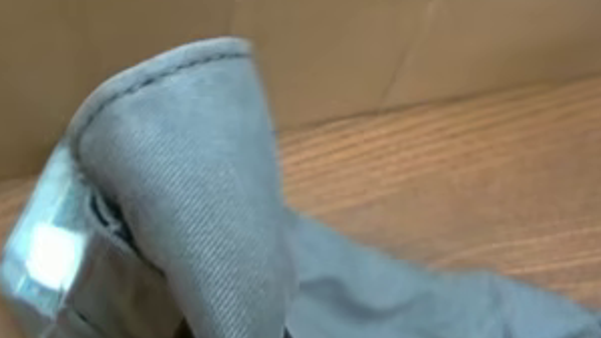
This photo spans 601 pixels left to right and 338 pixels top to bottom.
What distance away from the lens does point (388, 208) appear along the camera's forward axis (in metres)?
0.509

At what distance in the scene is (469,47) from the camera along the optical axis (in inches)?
19.69

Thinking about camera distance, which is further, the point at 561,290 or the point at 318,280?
the point at 561,290

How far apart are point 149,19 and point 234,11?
50mm

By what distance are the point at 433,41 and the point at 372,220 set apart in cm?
13.9

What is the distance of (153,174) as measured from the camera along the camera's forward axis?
9.2 cm

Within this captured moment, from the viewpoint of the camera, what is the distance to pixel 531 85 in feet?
1.968

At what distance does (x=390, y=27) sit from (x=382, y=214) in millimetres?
144

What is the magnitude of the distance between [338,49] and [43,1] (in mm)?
203

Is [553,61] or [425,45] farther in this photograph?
[553,61]

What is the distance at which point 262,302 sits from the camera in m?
0.088

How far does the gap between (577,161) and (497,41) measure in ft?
0.435

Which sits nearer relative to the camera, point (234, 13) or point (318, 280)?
point (234, 13)

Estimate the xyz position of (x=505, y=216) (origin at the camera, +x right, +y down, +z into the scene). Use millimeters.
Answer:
(156, 35, 524)

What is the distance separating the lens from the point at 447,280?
473 mm

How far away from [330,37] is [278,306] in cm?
35.2

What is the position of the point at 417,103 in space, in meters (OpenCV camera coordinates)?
(0.097, -0.056, 0.563)

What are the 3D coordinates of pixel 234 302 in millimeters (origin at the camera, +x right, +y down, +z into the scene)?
(-9, 17, 85)

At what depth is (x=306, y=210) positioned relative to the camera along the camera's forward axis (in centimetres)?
49.5

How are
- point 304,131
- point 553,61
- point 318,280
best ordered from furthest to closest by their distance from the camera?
point 553,61, point 304,131, point 318,280

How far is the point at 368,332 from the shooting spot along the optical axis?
44.6 cm

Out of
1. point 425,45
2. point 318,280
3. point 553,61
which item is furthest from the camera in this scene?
point 553,61

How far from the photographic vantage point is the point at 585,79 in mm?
617
